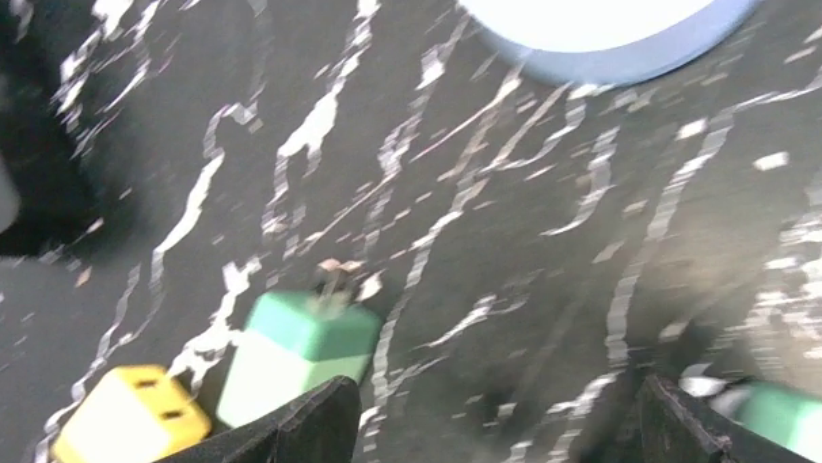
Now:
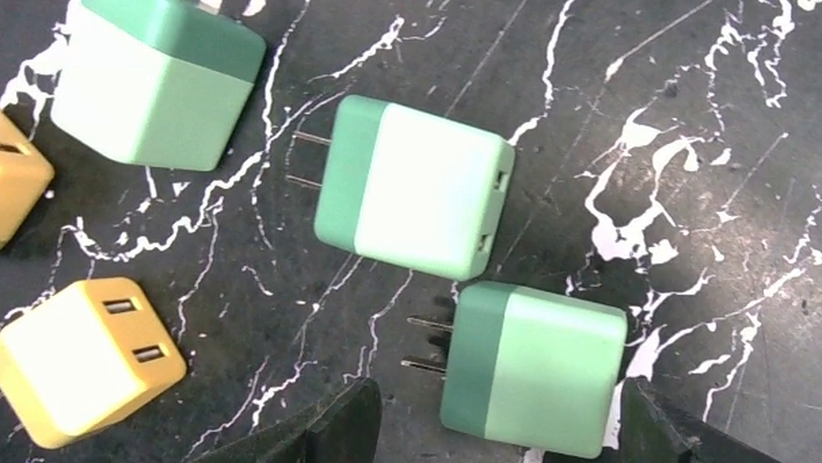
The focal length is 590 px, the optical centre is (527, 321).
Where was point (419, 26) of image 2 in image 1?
[507, 301]
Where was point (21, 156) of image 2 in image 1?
[187, 420]
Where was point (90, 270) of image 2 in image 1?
out of view
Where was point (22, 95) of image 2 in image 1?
[188, 365]
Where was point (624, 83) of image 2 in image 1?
[688, 342]
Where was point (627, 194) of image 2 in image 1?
hidden
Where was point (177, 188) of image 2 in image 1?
hidden
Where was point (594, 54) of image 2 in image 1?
[659, 319]
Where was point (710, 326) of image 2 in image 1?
out of view
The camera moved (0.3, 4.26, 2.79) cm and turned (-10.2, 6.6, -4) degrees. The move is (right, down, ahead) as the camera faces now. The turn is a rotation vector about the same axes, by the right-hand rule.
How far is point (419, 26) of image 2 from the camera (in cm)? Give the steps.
Same point in image 1: (507, 301)
Lens distortion: small
Corrected for the turn = (507, 301) rotated by (10.2, -6.6, 4) degrees = (442, 189)
Shift in y = 189 - 26 = 163 px
Pixels from centre = 189 - 321 = -132 px
Depth = (focal length * move down - pixels from centre * move ahead) / shift = (590 * 4.26 - (-132) * 2.79) / 163 = (2513.4 - (-368.28)) / 163 = 2881.68 / 163 = 17.7 cm
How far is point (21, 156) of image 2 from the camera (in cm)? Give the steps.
Same point in image 1: (187, 420)
Lens distortion: small
Corrected for the turn = (187, 420) rotated by (10.2, -6.6, 4) degrees = (91, 290)
Shift in y = 290 - 156 = 134 px
Pixels from centre = 290 - 321 = -31 px
Depth = (focal length * move down - pixels from centre * move ahead) / shift = (590 * 4.26 - (-31) * 2.79) / 134 = (2513.4 - (-86.49)) / 134 = 2599.89 / 134 = 19.4 cm
